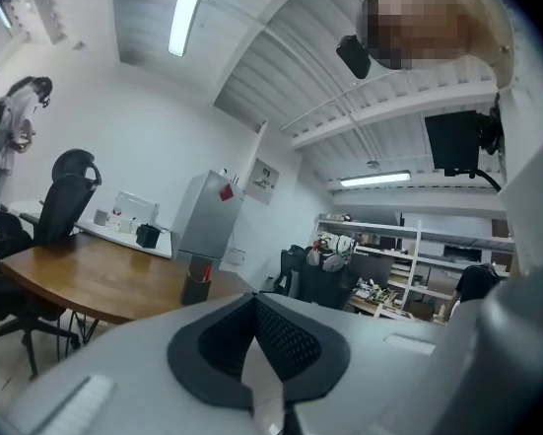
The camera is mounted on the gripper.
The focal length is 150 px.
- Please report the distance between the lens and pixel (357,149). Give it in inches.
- 91.4 in.
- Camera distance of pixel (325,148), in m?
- 2.592 m.
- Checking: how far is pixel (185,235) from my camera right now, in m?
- 1.244 m.
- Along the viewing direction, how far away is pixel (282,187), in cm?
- 251.8 cm.
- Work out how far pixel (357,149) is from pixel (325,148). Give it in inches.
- 22.2 in.
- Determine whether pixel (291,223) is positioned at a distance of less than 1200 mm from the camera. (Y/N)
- N.
